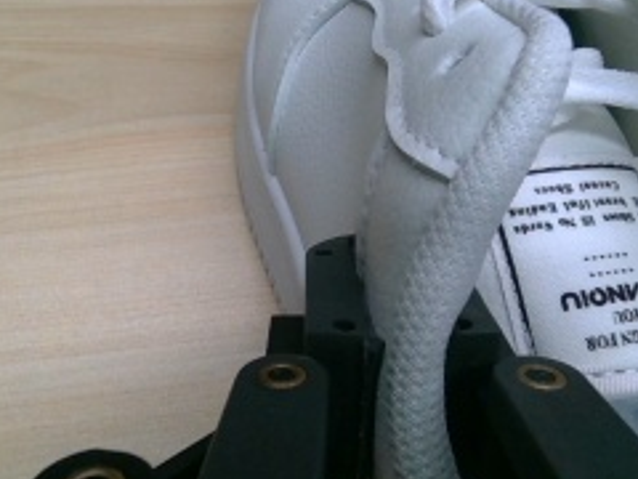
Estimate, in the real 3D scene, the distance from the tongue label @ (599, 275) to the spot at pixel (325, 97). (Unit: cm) My estimate is 6.1cm.
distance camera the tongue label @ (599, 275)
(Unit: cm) Maybe 10.1cm.
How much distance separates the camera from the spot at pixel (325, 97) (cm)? The spot at pixel (325, 97) sits about 11.4cm away.
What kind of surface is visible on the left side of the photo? Pale, wood-grained surface
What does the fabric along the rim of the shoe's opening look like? It is a pale fabric with a bumpy, woven-looking texture.
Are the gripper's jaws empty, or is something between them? Holding part of a shoe
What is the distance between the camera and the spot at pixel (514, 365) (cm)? It's roughly 7.1cm from the lens.
